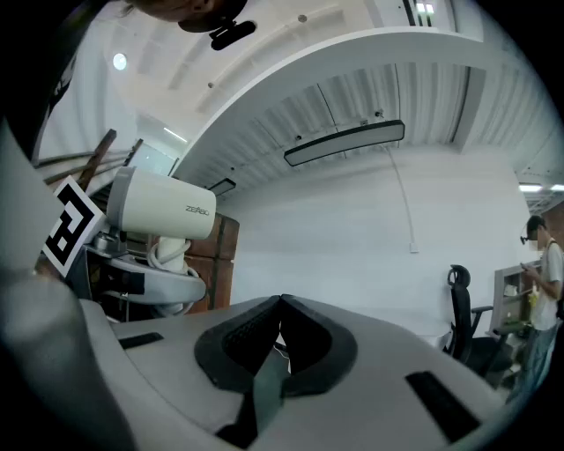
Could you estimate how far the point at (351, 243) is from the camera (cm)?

That's 141.3 centimetres.

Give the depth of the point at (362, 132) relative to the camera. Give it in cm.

It's 97.8 centimetres away.

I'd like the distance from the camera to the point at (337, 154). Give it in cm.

176.9 centimetres or so.

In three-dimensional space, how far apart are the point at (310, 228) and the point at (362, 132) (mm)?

Estimated: 1264 millimetres.

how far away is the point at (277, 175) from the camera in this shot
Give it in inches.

I'd estimate 96.5 inches.

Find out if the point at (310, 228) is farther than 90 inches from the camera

No

